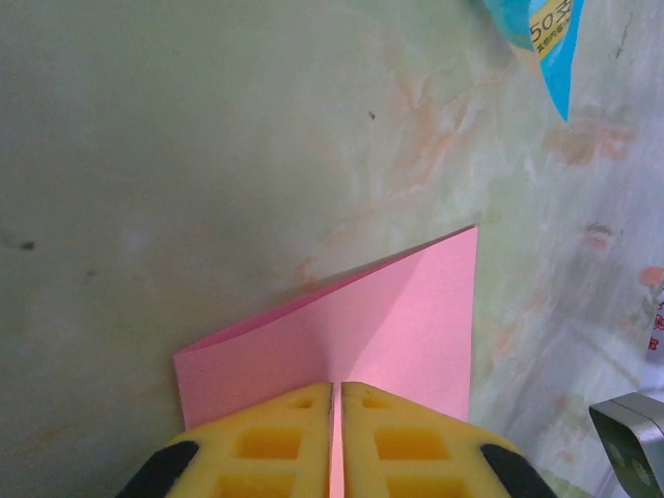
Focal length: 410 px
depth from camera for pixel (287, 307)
Its depth is about 8 cm.
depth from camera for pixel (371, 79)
Its depth is about 8 cm.
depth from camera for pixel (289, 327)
Its depth is about 8 cm.
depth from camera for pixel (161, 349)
Its depth is about 7 cm.
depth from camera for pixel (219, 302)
Its depth is about 7 cm.
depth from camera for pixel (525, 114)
Its depth is about 14 cm.
